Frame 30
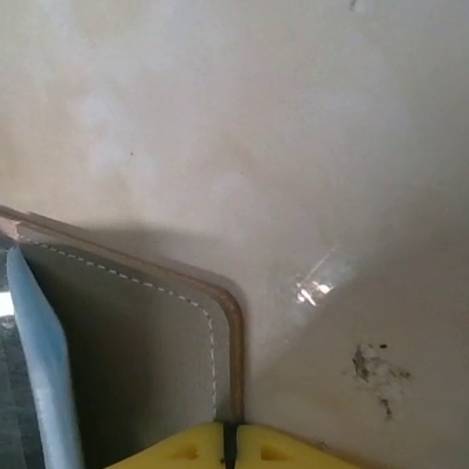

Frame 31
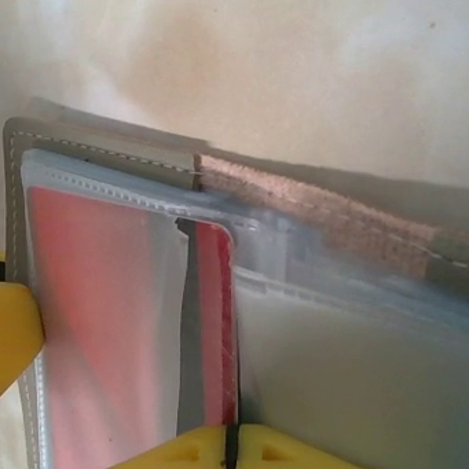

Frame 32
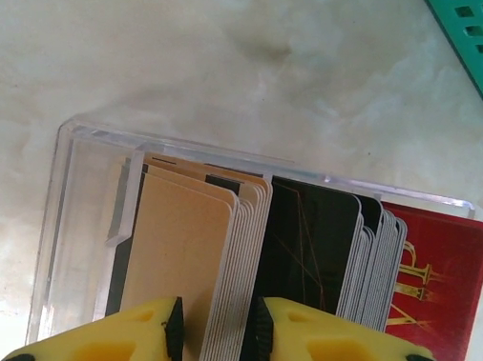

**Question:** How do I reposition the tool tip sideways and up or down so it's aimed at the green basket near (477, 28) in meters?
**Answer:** right by 0.115 / up by 0.059

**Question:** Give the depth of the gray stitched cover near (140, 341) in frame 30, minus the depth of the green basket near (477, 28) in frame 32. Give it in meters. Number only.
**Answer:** -0.066

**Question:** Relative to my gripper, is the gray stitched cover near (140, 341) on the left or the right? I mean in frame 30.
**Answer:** left

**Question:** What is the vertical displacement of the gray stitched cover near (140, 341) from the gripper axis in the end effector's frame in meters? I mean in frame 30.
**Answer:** up by 0.014

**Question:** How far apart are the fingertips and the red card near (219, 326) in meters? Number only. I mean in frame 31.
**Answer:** 0.023

